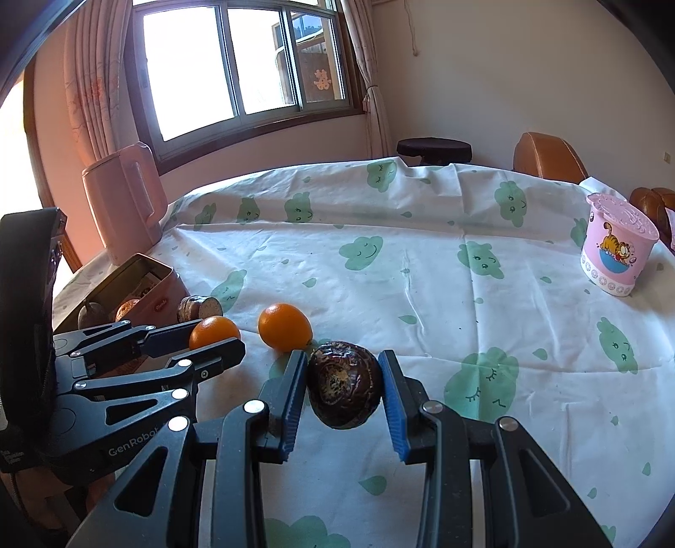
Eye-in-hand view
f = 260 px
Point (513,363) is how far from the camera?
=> 5.5in
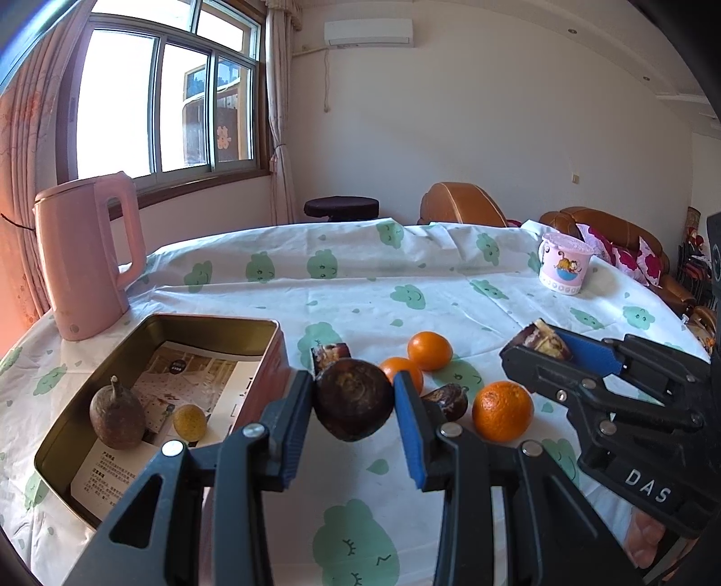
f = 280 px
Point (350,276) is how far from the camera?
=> 15.5in
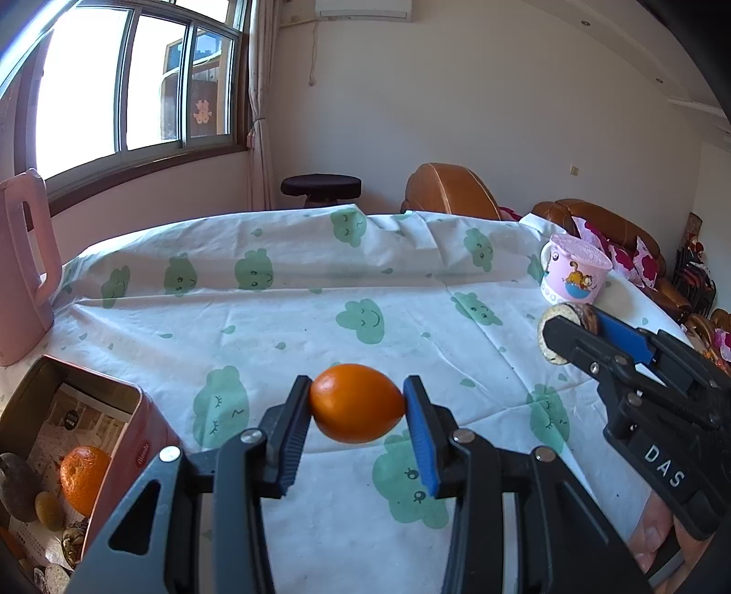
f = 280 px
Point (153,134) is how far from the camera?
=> 38.5in
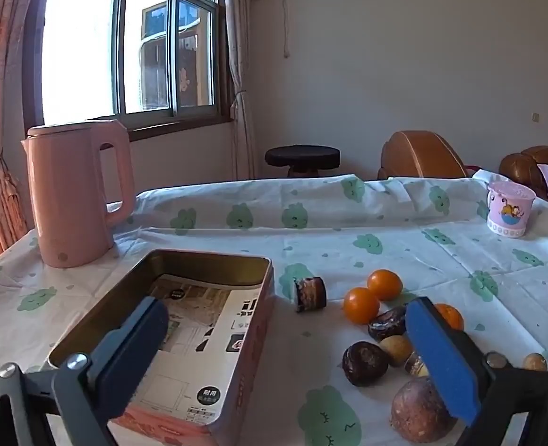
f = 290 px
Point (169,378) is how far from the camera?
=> 8.1in
